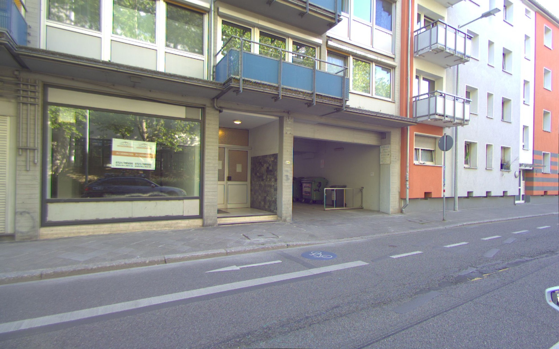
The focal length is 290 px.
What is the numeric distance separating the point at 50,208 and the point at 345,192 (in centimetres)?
1172

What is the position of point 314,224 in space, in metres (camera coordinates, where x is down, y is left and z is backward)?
(1.44, -1.04, -9.06)

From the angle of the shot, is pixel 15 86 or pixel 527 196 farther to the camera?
pixel 527 196

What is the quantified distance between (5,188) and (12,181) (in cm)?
21

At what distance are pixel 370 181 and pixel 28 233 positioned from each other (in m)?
11.9

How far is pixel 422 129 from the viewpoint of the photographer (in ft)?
42.5

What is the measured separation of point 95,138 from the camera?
54.6 feet

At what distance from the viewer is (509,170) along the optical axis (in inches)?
678

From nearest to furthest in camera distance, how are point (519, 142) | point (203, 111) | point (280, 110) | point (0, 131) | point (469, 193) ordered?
point (0, 131) → point (203, 111) → point (280, 110) → point (469, 193) → point (519, 142)

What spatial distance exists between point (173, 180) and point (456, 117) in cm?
1281

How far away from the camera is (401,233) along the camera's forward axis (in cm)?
840

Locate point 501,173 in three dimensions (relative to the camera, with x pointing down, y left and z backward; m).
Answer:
(-0.16, -12.88, -16.77)

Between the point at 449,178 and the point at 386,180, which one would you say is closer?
the point at 386,180

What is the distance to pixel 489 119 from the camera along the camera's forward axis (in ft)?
52.5

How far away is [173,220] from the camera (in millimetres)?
7803

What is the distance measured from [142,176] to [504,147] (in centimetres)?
2337

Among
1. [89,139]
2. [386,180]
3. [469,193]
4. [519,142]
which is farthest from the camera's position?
[519,142]

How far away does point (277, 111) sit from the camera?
9.31 metres

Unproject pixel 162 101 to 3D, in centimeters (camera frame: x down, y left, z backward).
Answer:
(-194, 317, -763)

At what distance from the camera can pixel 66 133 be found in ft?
35.3

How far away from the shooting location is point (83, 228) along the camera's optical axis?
6.80 m

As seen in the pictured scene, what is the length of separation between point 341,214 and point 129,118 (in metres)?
7.74
